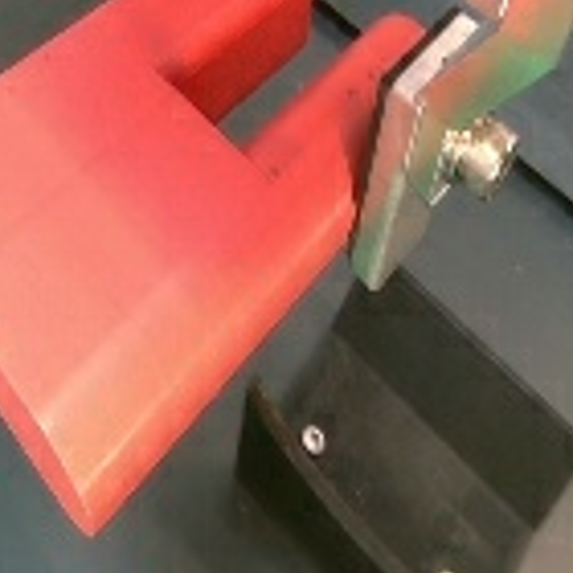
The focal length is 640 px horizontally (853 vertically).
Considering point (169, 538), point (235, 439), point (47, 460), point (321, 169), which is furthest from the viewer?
point (235, 439)

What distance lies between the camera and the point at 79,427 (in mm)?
100

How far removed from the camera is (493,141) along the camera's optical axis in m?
0.120

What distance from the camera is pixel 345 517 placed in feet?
0.824

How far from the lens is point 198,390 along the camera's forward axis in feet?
0.375

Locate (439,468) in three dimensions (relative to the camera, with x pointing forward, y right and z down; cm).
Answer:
(31.8, 7.3, 6.5)

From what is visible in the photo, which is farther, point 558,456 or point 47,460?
point 558,456

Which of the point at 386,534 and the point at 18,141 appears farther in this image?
the point at 386,534

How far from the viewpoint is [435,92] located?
11.4cm

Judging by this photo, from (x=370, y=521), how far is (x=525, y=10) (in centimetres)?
22.8

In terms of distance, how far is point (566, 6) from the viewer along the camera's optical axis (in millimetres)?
101

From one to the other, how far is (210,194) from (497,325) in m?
0.274

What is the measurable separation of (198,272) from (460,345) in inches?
8.81

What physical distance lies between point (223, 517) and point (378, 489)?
0.074 m

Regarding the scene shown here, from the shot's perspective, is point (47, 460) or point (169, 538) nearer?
point (47, 460)

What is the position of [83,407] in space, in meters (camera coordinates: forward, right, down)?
(0.101, -0.033, 0.015)

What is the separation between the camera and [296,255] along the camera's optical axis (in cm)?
12.7

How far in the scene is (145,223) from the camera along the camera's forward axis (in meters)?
0.117

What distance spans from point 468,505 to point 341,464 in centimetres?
6.1

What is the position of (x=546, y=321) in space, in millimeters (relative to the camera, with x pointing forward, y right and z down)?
(368, 142, 14)

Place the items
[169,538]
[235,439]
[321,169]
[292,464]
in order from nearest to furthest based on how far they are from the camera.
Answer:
[321,169] < [292,464] < [169,538] < [235,439]

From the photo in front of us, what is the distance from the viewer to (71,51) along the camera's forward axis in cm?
13.4

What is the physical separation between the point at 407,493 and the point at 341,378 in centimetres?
5.1
